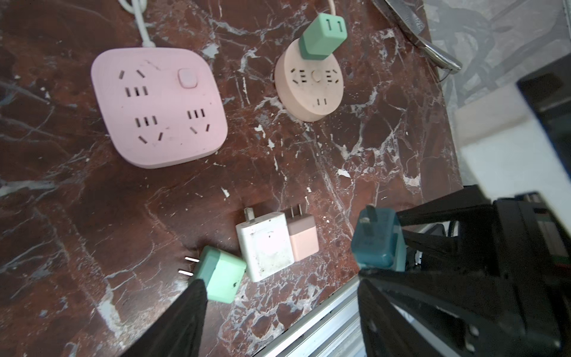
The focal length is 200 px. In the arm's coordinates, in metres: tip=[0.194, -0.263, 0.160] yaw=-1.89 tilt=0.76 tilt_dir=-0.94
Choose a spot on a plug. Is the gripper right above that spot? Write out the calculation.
Plug: at (262, 233)
Spot straight below the gripper: (216, 243)
Error right in the picture ≈ 0.041 m
Error up in the picture ≈ 0.010 m
Picture right, in the arm's axes = (cos(yaw), sin(yaw)) = (cos(-1.89), sin(-1.89)) = (-0.314, -0.949)
Picture up, in the arm's axes = (-sin(yaw), cos(yaw)) = (0.949, -0.314)
Move = error right × picture right + error up × picture up = 0.041 × (-0.314, -0.949) + 0.010 × (0.949, -0.314) = (-0.003, -0.042) m
Target = tip + move = (0.194, -0.263) + (-0.003, -0.042) = (0.191, -0.305) m
Length of the move = √((-0.003)² + (-0.042)²) = 0.042 m
Lined up (within 0.02 m)? 0.042 ≥ 0.02, so no
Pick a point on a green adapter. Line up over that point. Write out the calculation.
Green adapter: at (324, 36)
Spot straight below the gripper: (216, 243)
Error right in the picture ≈ 0.095 m
Error up in the picture ≈ 0.219 m
Picture right, in the arm's axes = (cos(yaw), sin(yaw)) = (cos(-1.89), sin(-1.89)) = (-0.314, -0.949)
Picture up, in the arm's axes = (-sin(yaw), cos(yaw)) = (0.949, -0.314)
Move = error right × picture right + error up × picture up = 0.095 × (-0.314, -0.949) + 0.219 × (0.949, -0.314) = (0.178, -0.159) m
Target = tip + move = (0.194, -0.263) + (0.178, -0.159) = (0.372, -0.422) m
Length of the move = √(0.178² + (-0.159)²) = 0.239 m
Lined up before moving (within 0.02 m)? 0.239 ≥ 0.02, so no
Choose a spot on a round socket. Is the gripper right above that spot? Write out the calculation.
Round socket: at (308, 81)
Spot straight below the gripper: (216, 243)
Error right in the picture ≈ 0.104 m
Error up in the picture ≈ 0.193 m
Picture right, in the arm's axes = (cos(yaw), sin(yaw)) = (cos(-1.89), sin(-1.89)) = (-0.314, -0.949)
Picture up, in the arm's axes = (-sin(yaw), cos(yaw)) = (0.949, -0.314)
Move = error right × picture right + error up × picture up = 0.104 × (-0.314, -0.949) + 0.193 × (0.949, -0.314) = (0.151, -0.159) m
Target = tip + move = (0.194, -0.263) + (0.151, -0.159) = (0.345, -0.422) m
Length of the move = √(0.151² + (-0.159)²) = 0.219 m
Lined up (within 0.02 m)? 0.219 ≥ 0.02, so no
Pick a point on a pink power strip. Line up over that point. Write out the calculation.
Pink power strip: at (155, 87)
Spot straight below the gripper: (216, 243)
Error right in the picture ≈ -0.066 m
Error up in the picture ≈ 0.138 m
Picture right, in the arm's axes = (cos(yaw), sin(yaw)) = (cos(-1.89), sin(-1.89)) = (-0.314, -0.949)
Picture up, in the arm's axes = (-sin(yaw), cos(yaw)) = (0.949, -0.314)
Move = error right × picture right + error up × picture up = -0.066 × (-0.314, -0.949) + 0.138 × (0.949, -0.314) = (0.152, 0.019) m
Target = tip + move = (0.194, -0.263) + (0.152, 0.019) = (0.346, -0.244) m
Length of the move = √(0.152² + 0.019²) = 0.153 m
Lined up before moving (within 0.02 m)? 0.153 ≥ 0.02, so no
